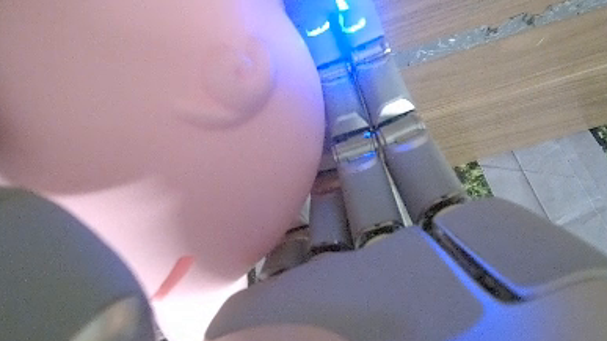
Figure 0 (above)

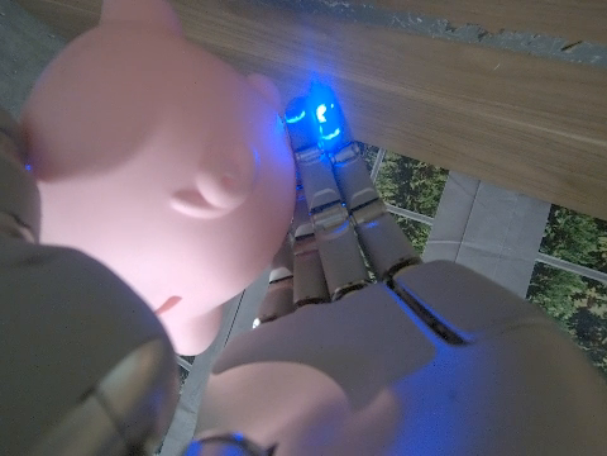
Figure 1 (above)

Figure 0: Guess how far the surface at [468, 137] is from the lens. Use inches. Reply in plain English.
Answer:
About 14.3 inches from the camera.
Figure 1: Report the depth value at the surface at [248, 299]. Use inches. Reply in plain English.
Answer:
It's about 20.7 inches away.
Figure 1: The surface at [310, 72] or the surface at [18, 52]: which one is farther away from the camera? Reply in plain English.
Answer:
The farther one is the surface at [18, 52].
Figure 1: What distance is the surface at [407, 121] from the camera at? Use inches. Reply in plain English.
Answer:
The surface at [407, 121] sits about 15.5 inches away.
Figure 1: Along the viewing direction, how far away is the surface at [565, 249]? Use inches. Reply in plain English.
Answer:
Maybe 16.4 inches.
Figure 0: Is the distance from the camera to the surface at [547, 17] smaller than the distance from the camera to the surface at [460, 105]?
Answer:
Yes
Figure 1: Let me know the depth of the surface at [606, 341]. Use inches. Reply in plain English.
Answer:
It's about 15.2 inches away.
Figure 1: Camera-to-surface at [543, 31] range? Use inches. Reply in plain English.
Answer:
Estimated at 8.3 inches.
